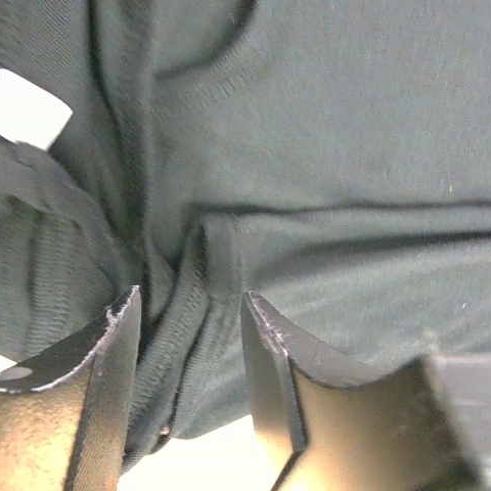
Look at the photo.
How distant is the dark fabric @ <180, 338> from the gripper fingertips? Answer in a sentence.
=> The separation between the fingertips and the dark fabric @ <180, 338> measures 3.7 centimeters.
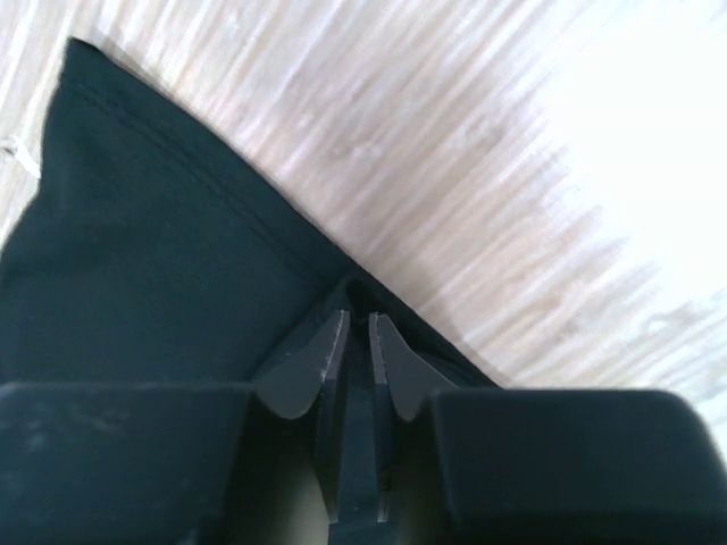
How distant is the black cloth @ <148, 250> from the gripper fingertips? Answer in a sentence.
=> The separation between the fingertips and the black cloth @ <148, 250> measures 11.5 centimeters.
